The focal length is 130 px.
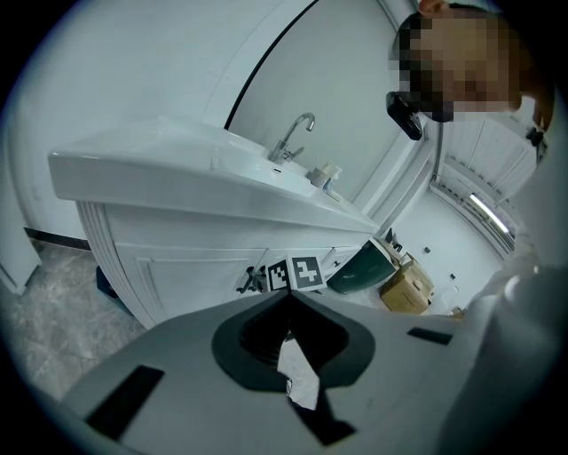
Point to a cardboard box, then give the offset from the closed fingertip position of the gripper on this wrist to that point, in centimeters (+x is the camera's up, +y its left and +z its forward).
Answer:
[404,289], offset (-79.5, -153.8, 122.3)

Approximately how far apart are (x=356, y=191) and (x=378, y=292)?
1.493 meters

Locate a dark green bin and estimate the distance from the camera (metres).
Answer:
(363, 267), 0.959 metres

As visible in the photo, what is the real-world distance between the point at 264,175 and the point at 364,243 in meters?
0.632

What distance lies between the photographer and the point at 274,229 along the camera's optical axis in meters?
0.255

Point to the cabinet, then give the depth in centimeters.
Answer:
[178, 267], 20.4 centimeters

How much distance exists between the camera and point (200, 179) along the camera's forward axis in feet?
0.359

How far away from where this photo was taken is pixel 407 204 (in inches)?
94.02

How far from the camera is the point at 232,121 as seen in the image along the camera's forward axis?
54.2cm

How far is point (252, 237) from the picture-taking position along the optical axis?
9.56 inches

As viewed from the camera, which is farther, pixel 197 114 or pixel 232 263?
pixel 197 114

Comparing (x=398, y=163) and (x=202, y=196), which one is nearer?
(x=202, y=196)

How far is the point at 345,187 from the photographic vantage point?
1.317 meters

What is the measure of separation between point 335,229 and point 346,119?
95.3 cm

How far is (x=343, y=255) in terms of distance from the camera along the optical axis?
58.6 centimetres

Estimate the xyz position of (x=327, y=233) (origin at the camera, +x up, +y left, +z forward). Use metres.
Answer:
(-0.023, -0.116, 0.373)

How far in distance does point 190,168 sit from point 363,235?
64.9 cm

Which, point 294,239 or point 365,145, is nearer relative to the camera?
point 294,239

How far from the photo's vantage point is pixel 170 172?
3.57 inches

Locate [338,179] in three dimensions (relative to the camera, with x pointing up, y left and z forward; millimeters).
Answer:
(432, -487, 1191)
